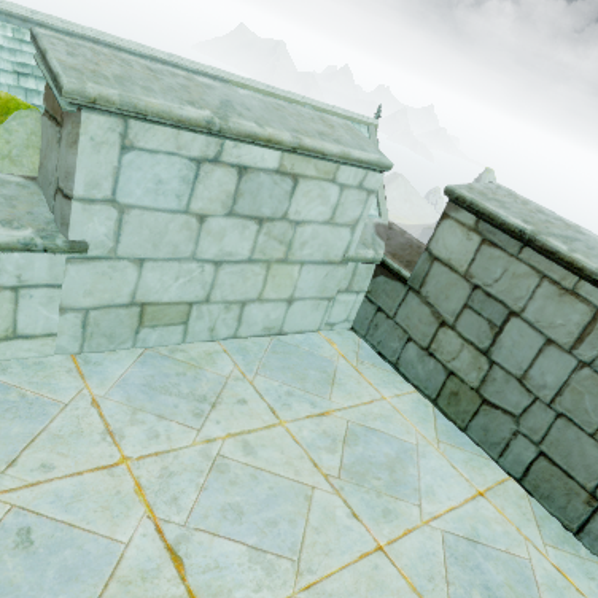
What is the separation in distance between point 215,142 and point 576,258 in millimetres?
2464

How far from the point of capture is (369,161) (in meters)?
3.97

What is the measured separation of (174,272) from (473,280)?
2254mm

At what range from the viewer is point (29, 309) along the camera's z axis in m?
3.16

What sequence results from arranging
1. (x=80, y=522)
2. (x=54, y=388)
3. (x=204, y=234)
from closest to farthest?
(x=80, y=522) < (x=54, y=388) < (x=204, y=234)

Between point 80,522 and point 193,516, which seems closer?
point 80,522

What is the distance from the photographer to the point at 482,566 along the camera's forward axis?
113 inches

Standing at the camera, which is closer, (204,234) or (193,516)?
(193,516)

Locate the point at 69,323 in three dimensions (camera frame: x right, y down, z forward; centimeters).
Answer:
(-142, 17, 335)

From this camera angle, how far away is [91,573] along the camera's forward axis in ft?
7.35

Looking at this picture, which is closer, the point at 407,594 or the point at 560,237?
the point at 407,594

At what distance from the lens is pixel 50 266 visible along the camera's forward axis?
10.1 ft

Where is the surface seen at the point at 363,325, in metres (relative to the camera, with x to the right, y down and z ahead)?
(0.64, 0.26, 4.90)

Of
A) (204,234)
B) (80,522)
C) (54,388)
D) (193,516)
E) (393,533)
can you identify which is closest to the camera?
(80,522)

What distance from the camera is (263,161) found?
348 centimetres

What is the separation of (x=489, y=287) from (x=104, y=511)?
2.97m

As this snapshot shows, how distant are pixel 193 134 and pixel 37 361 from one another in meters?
1.70

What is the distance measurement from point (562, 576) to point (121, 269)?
11.1ft

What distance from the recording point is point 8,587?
2.11 m

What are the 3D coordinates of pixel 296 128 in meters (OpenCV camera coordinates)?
(0.00, -1.19, 3.68)

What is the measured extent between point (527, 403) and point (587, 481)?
2.15ft

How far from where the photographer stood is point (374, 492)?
3.15 meters

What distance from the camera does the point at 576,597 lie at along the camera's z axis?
2853 mm
